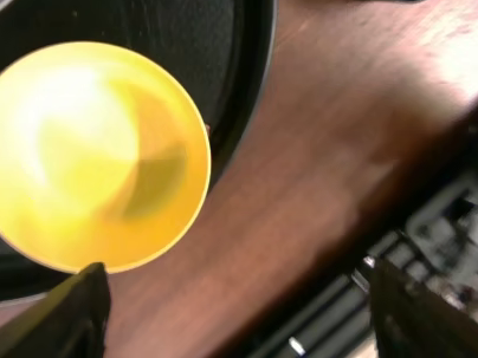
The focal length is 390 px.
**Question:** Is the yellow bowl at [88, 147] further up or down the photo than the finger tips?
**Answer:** up

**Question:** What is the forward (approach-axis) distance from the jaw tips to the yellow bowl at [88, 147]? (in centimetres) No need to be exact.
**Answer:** 14 cm

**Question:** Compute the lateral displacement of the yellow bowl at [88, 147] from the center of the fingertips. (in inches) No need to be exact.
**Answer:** 4 in left

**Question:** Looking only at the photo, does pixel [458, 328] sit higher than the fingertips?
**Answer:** no

